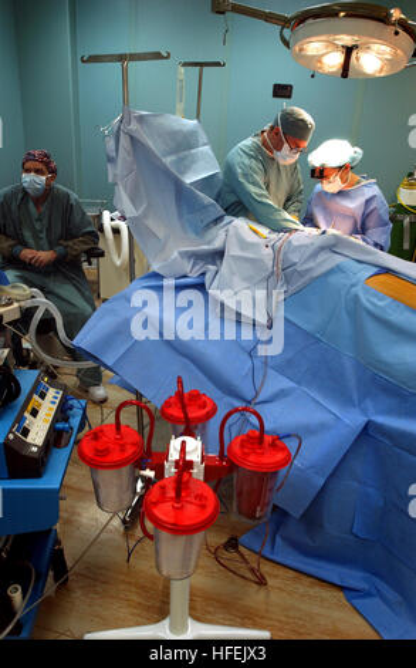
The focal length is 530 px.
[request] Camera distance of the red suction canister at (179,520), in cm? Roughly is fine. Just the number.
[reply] 129
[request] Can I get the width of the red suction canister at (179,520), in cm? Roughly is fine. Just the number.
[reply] 16
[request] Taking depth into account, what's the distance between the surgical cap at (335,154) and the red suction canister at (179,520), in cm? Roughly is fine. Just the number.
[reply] 235
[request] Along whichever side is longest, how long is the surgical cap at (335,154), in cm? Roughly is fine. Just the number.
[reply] 29
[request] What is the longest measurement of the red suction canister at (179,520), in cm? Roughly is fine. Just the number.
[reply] 31
